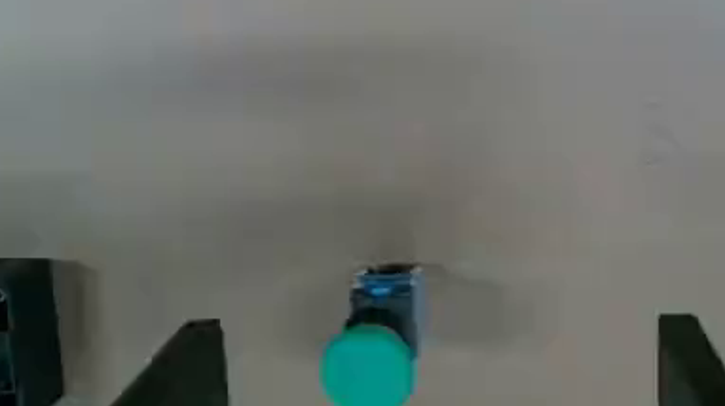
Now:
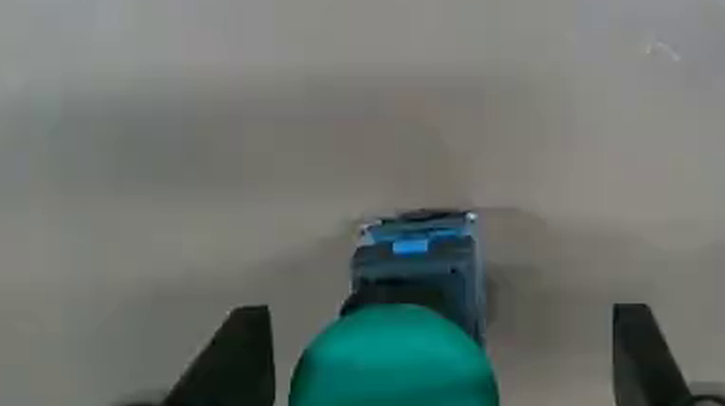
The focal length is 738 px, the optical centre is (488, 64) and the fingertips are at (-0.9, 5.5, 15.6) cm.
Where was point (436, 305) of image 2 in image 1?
[395, 327]
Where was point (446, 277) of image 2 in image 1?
[401, 310]
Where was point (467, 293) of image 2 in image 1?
[411, 322]
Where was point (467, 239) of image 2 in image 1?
[412, 288]
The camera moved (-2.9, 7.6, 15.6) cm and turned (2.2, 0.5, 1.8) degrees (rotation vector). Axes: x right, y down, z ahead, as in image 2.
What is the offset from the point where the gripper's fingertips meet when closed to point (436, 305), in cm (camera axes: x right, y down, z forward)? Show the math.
Match in image 1: (395, 327)
Lens distortion: small
Corrected for the turn = (395, 327) rotated by (-2.2, -0.5, -1.8) degrees = (396, 363)
Parallax in y = 363 - 305 = 58 px
Pixels from centre = 363 - 64 = 299 px
Depth = (focal length × move down - pixels from centre × move ahead) / parallax = (738 × 7.6 - 299 × 15.6) / 58 = (5608.8 - 4664.4) / 58 = 944.4 / 58 = 16.3 cm
Right of the camera = (x - centre x) × depth / focal length = (436 - 488) × 16.3 / 738 = -1.1 cm
Down from the camera = (y - centre y) × depth / focal length = (305 - 64) × 16.3 / 738 = 5.3 cm
Offset = (right, down, depth) - fingertips = (-1.1, 5.3, 16.3) - (-0.9, 5.5, 15.6) = (-0.2, -0.2, 0.7) cm
Between the fingers? maybe
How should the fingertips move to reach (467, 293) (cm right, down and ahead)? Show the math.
Match in image 1: (411, 322)
Lens distortion: too large to triangulate
Depth ≈ 16.6 cm
Right of the camera = (x - centre x) × depth / focal length = (467 - 488) × 16.6 / 738 = -0.5 cm
Down from the camera = (y - centre y) × depth / focal length = (293 - 64) × 16.6 / 738 = 5.2 cm
Offset = (right, down, depth) - fingertips = (-0.5, 5.2, 16.6) - (-0.9, 5.5, 15.6) = (0.4, -0.3, 1.0) cm
Between the fingers? maybe
